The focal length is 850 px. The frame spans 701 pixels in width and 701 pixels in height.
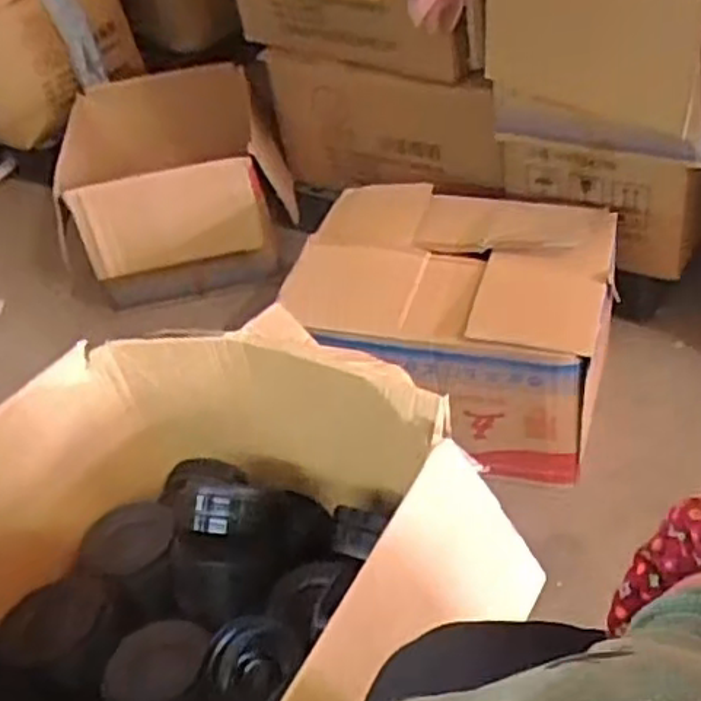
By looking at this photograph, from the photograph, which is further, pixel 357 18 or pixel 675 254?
pixel 357 18

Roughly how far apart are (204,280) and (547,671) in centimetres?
224.8

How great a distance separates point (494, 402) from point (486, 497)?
2.375 ft

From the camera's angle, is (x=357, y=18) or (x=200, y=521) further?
(x=357, y=18)

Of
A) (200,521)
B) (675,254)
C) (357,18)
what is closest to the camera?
(200,521)

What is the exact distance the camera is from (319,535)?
1.13 meters

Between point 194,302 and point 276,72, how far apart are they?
0.68 m

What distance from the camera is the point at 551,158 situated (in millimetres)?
1831

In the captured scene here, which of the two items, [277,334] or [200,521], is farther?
[277,334]

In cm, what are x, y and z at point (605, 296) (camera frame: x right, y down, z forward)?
(45.8, -9.7, 148.6)

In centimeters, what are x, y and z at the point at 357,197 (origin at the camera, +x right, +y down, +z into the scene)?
(2.1, -31.5, 180.1)

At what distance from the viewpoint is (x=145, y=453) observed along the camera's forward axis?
1122 mm

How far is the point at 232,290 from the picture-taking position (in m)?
2.50

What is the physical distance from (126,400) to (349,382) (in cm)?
31.0

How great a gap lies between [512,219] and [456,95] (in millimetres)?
330

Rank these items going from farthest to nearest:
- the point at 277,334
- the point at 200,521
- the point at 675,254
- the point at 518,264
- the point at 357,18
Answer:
the point at 357,18 → the point at 675,254 → the point at 518,264 → the point at 277,334 → the point at 200,521

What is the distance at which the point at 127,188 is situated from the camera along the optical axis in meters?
2.09

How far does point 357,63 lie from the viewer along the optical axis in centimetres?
209.0

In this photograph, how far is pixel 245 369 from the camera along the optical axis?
102.8 cm

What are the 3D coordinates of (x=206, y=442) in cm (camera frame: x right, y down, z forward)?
(-18.5, 12.2, 113.4)

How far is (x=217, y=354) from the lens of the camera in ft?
3.34

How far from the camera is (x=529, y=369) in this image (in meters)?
1.44

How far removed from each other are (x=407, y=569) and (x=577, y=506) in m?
0.93
